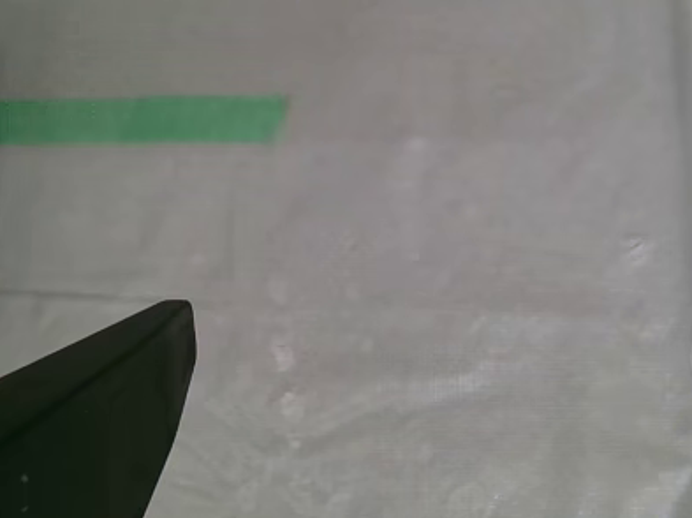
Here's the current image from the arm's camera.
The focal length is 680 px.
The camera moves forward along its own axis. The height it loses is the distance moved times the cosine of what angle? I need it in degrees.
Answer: 4
